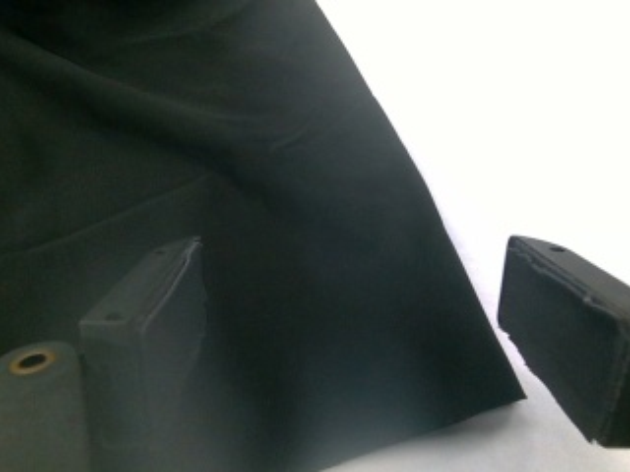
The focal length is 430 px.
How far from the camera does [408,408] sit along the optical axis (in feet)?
0.328

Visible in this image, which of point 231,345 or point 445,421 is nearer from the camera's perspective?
point 445,421

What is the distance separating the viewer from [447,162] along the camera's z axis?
0.547 feet

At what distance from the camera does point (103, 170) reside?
0.584ft

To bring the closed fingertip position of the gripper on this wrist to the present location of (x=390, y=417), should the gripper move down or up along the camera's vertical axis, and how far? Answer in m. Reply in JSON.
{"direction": "down", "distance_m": 0.036}

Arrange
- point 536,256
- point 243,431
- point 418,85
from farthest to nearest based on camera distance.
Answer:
point 418,85
point 243,431
point 536,256

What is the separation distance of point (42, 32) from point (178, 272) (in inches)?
8.71

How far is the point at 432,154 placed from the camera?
0.558 ft

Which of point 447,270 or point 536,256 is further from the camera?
point 447,270

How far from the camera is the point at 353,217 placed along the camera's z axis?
0.493 ft

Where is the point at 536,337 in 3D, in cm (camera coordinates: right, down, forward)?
(4.3, 2.0, 8.3)

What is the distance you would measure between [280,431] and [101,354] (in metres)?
0.055

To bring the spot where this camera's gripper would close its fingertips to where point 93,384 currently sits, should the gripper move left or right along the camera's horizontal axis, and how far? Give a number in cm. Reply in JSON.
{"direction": "left", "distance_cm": 4.1}

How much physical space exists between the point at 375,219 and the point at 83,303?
0.103m

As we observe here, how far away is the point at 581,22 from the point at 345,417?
0.210 metres

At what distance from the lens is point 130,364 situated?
62 mm

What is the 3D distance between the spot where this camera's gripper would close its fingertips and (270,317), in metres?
0.033

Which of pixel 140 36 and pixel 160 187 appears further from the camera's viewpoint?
pixel 140 36

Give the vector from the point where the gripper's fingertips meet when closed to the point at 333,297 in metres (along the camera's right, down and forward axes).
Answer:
(-0.003, 0.012, 0.018)

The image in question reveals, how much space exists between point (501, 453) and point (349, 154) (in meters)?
0.113

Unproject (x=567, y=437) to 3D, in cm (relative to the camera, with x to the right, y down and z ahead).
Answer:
(6.9, 5.5, 11.6)

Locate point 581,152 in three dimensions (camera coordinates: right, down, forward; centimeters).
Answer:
(10.2, -3.2, 16.2)

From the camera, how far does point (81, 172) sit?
178 millimetres

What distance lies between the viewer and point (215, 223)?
6.36 inches

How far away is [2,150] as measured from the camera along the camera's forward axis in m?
0.187

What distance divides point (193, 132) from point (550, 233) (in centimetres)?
14.3

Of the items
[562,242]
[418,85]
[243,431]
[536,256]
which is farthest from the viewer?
[418,85]
